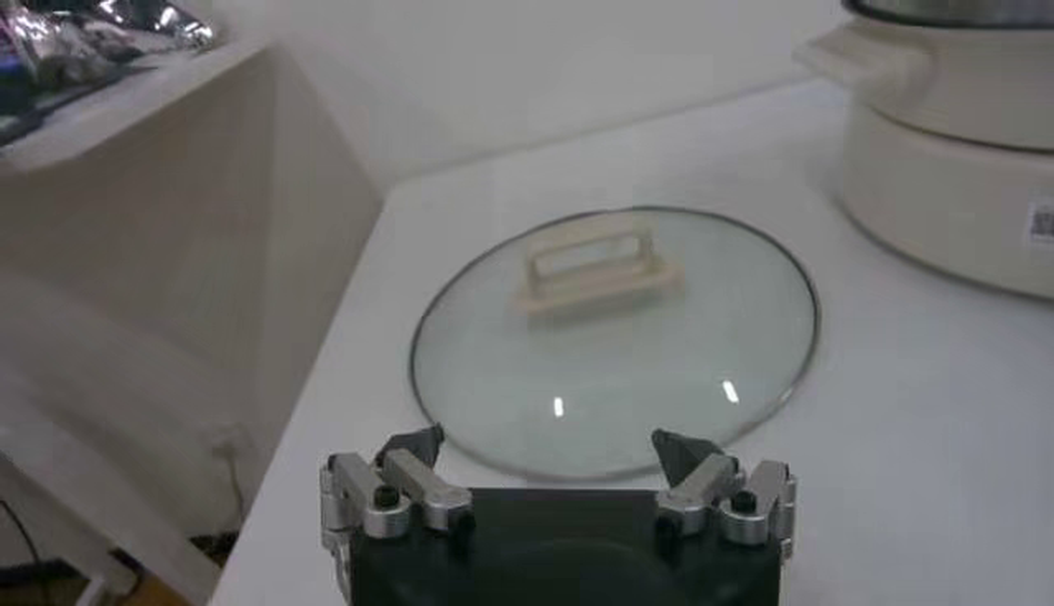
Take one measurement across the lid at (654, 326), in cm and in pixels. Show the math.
Physical span ≈ 26.9 cm
Edges: (422, 404), (805, 277)
Span in pixels = √((805 - 422)² + (404 - 277)²) = 404 px
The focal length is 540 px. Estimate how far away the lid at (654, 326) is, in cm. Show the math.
Distance from the camera = focal length × physical span / span in pixels = 540 × 26.9 / 404 = 36.0 cm
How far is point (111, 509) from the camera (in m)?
0.916
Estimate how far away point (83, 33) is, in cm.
51.5
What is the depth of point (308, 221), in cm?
73.8
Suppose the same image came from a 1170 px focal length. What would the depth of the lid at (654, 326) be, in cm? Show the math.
Distance from the camera = focal length × physical span / span in pixels = 1170 × 26.9 / 404 = 77.9 cm
